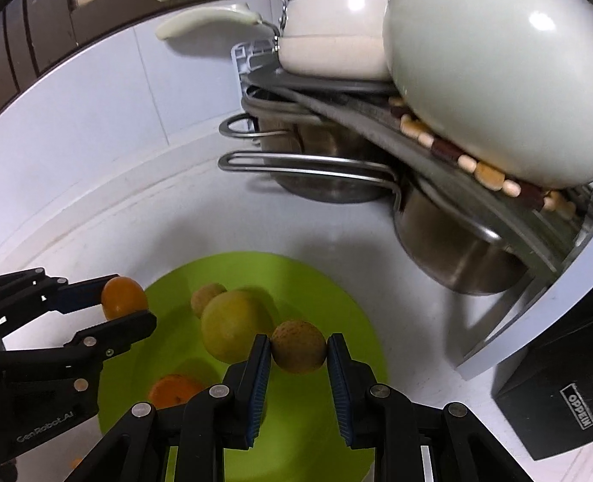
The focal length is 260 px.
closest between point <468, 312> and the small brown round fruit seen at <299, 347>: small brown round fruit seen at <299, 347>
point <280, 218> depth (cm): 28
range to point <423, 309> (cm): 19
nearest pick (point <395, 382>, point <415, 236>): point <395, 382>
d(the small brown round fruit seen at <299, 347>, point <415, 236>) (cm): 15
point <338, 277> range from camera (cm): 22
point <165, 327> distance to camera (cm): 19
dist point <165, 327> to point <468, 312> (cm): 26
